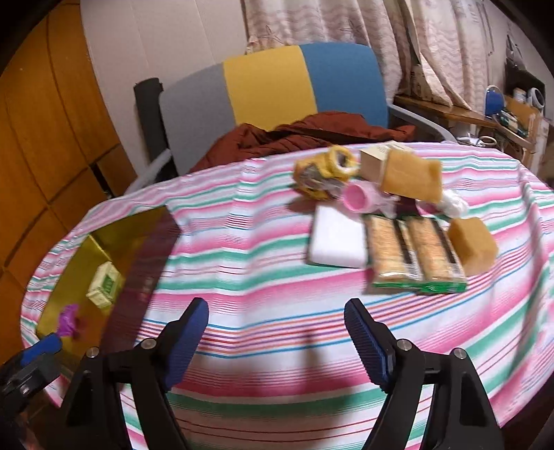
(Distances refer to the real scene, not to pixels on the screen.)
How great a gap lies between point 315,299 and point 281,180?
0.790 ft

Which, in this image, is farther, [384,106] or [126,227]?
[384,106]

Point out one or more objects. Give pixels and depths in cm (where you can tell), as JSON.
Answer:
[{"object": "dark red cloth", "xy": [304, 134], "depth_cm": 56.8}, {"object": "chair", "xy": [277, 85], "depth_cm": 82.0}, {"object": "cluttered side shelf", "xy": [502, 117]}, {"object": "white block", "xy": [337, 238], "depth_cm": 22.1}, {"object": "pink cup", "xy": [358, 197], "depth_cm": 22.9}, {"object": "yellow tape roll", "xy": [340, 162], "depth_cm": 24.0}]

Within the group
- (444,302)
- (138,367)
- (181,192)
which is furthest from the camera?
(181,192)

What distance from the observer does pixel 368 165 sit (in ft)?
1.03

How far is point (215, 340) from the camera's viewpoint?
0.574 ft

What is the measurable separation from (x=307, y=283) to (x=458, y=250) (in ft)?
0.57

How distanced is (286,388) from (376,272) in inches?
5.01

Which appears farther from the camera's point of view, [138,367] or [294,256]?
[294,256]

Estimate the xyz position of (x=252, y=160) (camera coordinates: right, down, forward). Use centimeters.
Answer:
(-5.7, -15.3, 48.5)

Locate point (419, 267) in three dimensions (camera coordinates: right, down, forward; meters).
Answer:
(0.139, 0.038, 0.172)

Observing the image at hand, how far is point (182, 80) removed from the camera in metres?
0.82

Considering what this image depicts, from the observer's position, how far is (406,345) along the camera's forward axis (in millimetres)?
66

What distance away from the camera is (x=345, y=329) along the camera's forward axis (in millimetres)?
160

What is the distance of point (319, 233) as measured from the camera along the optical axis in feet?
0.75

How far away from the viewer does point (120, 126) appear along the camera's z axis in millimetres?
1053

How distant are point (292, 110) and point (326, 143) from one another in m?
0.44

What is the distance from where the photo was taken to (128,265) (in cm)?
29.6
